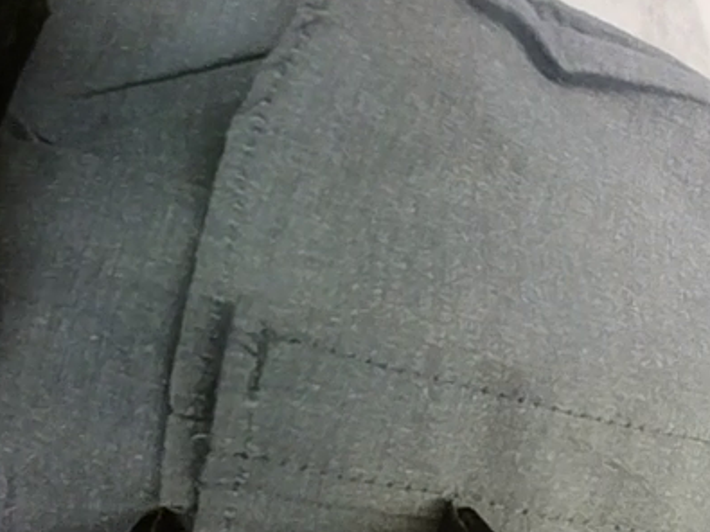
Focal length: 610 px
**Question:** Work out how far the spot at pixel (444, 478) is from the camera's viewpoint.
A) 1.8 cm
B) 10.3 cm
C) 5.8 cm
D) 3.3 cm
**Answer:** B

**Question:** please estimate depth for the spot at pixel (67, 394)
A) 9.1 cm
B) 4.9 cm
**Answer:** A

**Question:** How much distance separates the camera from the spot at pixel (491, 202)?
A) 6.1 cm
B) 11.9 cm
C) 3.1 cm
D) 23.4 cm
**Answer:** B

**Question:** What distance is the spot at pixel (538, 275) from the camera at?
A) 7.7 cm
B) 12.0 cm
**Answer:** B

**Question:** So how much further back is the spot at pixel (640, 160) than the spot at pixel (331, 230), then?
A) 3.1 cm
B) 5.5 cm
**Answer:** A

**Question:** What distance separates the spot at pixel (563, 92) from the camera?
A) 8.5 cm
B) 13.1 cm
C) 20.4 cm
D) 31.6 cm
**Answer:** B

**Question:** If you measured straight from the spot at pixel (444, 478) to the spot at pixel (331, 230) with a ruler, what would you get?
A) 7.0 cm
B) 10.1 cm
C) 4.9 cm
D) 14.6 cm
**Answer:** C

